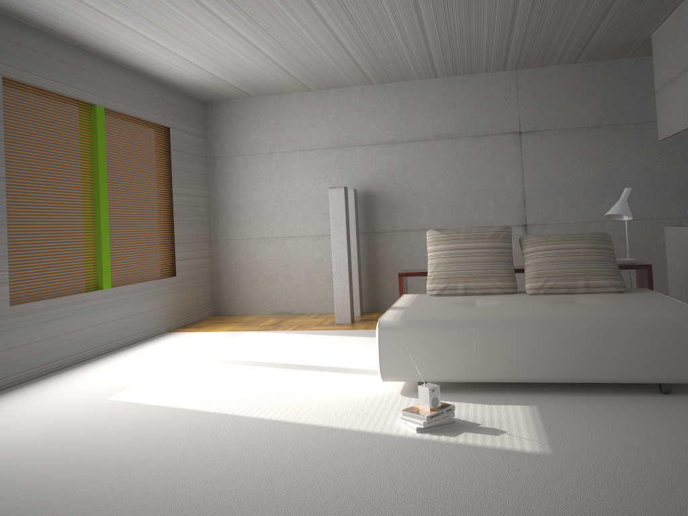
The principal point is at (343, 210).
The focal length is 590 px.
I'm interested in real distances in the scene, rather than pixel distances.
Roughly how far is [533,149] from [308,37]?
344cm

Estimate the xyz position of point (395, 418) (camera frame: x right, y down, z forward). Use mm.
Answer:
(312, 1263, 3600)

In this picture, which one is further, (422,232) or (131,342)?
(422,232)

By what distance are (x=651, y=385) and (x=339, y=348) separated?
9.13 ft

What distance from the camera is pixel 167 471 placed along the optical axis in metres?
2.97

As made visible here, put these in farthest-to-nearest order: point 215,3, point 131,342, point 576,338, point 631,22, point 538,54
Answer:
point 538,54
point 131,342
point 631,22
point 215,3
point 576,338

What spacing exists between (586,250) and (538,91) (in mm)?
3271

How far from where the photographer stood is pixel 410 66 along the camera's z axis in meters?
7.42

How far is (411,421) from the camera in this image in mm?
3394

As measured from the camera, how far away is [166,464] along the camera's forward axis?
10.0 ft

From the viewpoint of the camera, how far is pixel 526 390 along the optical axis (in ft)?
13.3

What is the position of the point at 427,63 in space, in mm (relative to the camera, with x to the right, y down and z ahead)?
(1028, -1807, 7300)

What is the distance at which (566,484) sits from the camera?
260cm

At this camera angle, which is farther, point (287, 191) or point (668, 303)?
point (287, 191)

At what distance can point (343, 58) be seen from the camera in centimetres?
689

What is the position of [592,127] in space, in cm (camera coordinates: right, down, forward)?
(318, -107, 761)

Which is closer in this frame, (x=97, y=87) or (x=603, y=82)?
(x=97, y=87)

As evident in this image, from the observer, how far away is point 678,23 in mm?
5775

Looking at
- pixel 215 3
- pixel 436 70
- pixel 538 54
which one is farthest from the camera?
pixel 436 70

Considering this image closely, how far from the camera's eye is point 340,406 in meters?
3.92

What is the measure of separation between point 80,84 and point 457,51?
13.5 feet

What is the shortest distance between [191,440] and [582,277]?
335 cm

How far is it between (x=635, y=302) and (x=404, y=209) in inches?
160
